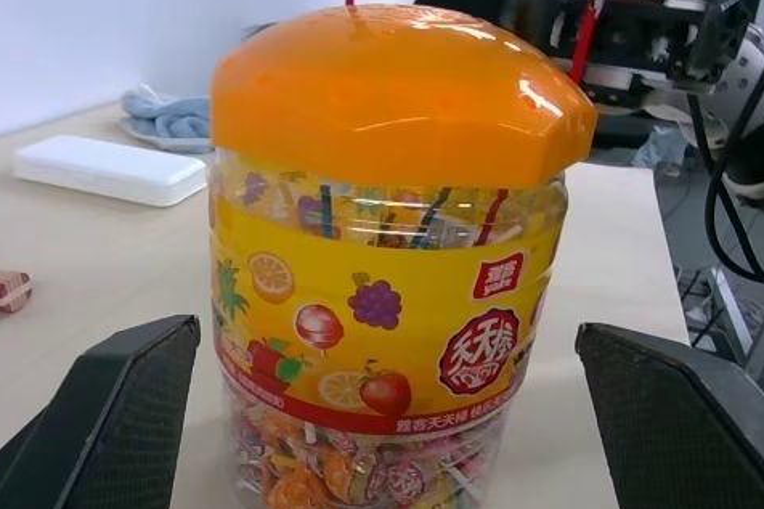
In real life, the domed orange-yellow lid at (369,93) is about 113 mm long.
The distance between the lens and the domed orange-yellow lid at (369,93) is 167 mm.
